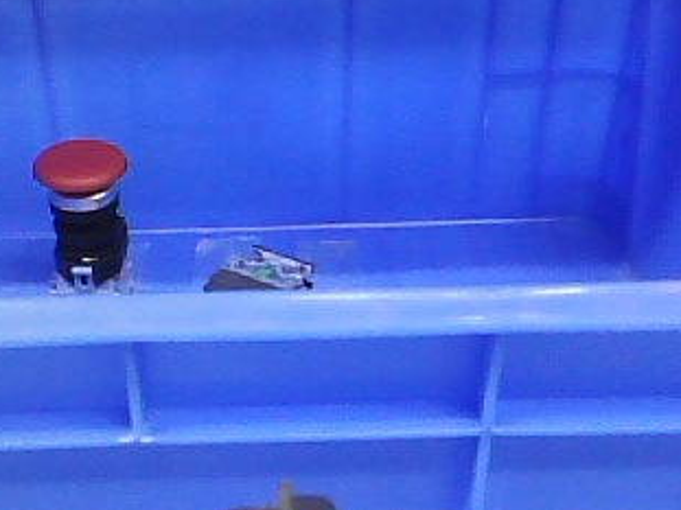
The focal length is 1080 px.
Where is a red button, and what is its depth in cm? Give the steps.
Position in the image: (73, 167)
Edge pixels: (33, 166), (128, 166)
Apparent size = 128 - 33 = 95 px
True size ≈ 3.8 cm
Distance = focal length × true size / apparent size = 1080 × 3.8 / 95 = 43.2 cm
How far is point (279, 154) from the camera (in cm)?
51.9
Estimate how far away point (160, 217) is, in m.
0.54
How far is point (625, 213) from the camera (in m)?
0.51
